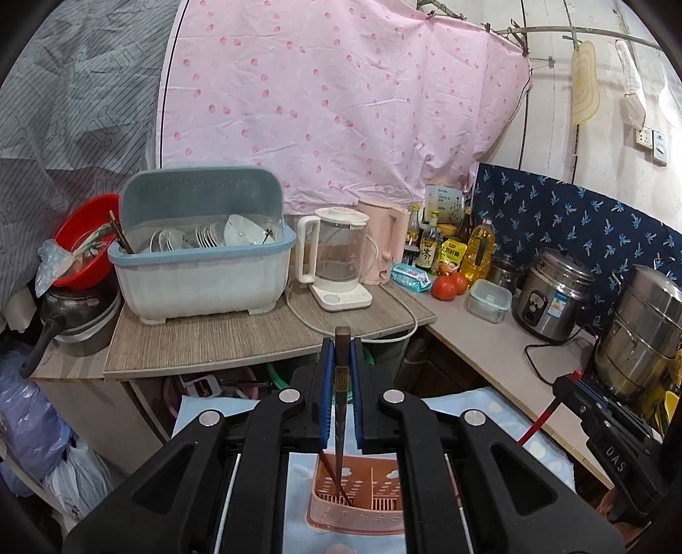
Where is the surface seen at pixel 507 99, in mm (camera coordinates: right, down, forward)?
(767, -818, 818)

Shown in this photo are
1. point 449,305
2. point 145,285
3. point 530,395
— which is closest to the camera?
point 145,285

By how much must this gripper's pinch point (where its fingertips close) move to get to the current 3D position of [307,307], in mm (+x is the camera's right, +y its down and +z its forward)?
(-84, 39, 506)

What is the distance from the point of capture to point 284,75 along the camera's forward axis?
1.809ft

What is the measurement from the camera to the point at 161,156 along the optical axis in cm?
51.0

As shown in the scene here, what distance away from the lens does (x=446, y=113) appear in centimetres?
85.2

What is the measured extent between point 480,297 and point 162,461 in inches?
32.93

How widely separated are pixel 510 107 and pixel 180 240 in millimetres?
1416

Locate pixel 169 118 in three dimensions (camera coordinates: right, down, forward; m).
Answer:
(-0.440, -0.406, 0.473)

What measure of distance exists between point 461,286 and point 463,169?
57.8cm

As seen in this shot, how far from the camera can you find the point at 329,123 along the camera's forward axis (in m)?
0.688

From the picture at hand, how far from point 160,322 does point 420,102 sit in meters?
1.092

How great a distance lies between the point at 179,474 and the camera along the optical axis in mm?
40

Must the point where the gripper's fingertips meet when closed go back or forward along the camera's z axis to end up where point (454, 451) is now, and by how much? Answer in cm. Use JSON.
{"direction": "back", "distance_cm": 7.5}

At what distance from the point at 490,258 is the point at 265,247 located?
80.0 centimetres

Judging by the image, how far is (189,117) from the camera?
1.637ft

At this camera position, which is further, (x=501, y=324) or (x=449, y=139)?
(x=449, y=139)

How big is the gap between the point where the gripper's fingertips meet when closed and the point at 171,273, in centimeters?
42.5

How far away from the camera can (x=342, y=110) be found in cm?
68.3

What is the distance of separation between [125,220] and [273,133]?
1.469ft

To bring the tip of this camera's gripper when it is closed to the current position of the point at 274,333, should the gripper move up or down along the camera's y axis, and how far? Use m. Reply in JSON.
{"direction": "down", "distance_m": 0.084}

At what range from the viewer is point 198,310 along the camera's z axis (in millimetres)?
496

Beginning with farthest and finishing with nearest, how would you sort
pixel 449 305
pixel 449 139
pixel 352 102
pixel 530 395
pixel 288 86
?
1. pixel 449 139
2. pixel 449 305
3. pixel 352 102
4. pixel 288 86
5. pixel 530 395

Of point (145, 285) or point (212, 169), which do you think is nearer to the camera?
point (145, 285)

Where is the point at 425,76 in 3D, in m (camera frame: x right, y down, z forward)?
(0.326, -0.777, 0.761)

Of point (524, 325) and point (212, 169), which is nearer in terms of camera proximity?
point (212, 169)

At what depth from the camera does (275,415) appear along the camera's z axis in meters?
0.064
